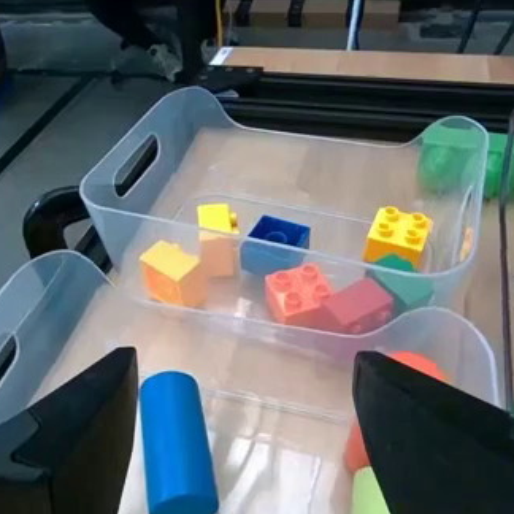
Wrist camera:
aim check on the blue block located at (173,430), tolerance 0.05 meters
No.
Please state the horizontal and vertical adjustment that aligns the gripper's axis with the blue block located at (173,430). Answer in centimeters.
To center the blue block located at (173,430) on the tool axis, the gripper moves 1.6 centimeters to the left and 8.1 centimeters down.
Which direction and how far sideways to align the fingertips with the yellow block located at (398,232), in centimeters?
Estimate: 11.7 centimeters to the right.
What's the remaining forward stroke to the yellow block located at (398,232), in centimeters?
The yellow block located at (398,232) is 20.7 centimeters ahead.
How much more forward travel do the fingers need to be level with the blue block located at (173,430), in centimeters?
9.3 centimeters from the fingertips.
